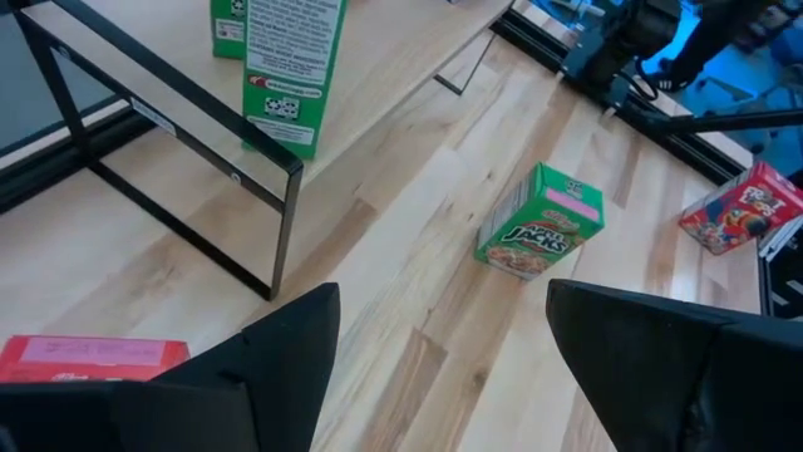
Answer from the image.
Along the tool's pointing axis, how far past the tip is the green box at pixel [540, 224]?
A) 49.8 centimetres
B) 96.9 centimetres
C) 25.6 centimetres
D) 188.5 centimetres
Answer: C) 25.6 centimetres
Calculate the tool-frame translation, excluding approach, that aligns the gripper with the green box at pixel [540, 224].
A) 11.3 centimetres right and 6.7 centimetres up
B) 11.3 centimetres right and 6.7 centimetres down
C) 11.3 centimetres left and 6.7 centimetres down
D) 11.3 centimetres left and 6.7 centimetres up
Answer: B) 11.3 centimetres right and 6.7 centimetres down
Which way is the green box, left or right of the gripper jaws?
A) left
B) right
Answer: B) right
